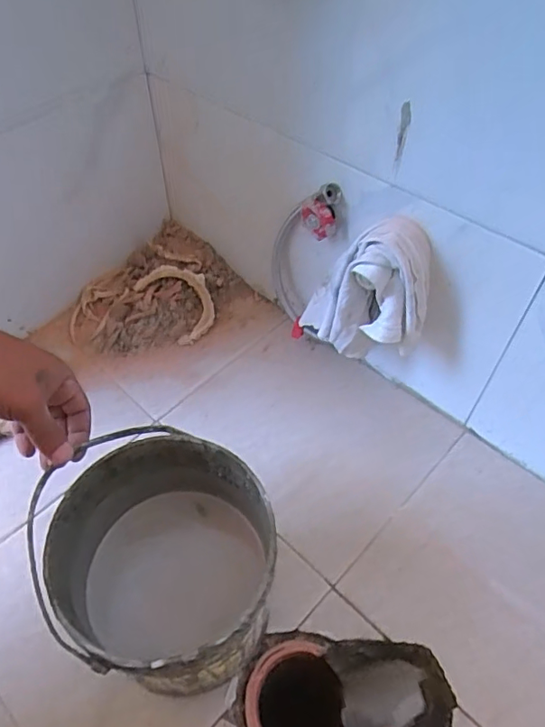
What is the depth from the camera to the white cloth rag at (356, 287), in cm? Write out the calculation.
Opposite edges: (425, 231), (338, 353)
Real size across the line of sight ≈ 16.8 cm
Size in the image = √((425 − 338)² + (353 − 231)²) = 150 px
Focal length ≈ 530 px
Depth = focal length × real size / size in the image = 530 × 16.8 / 150 = 59.4 cm
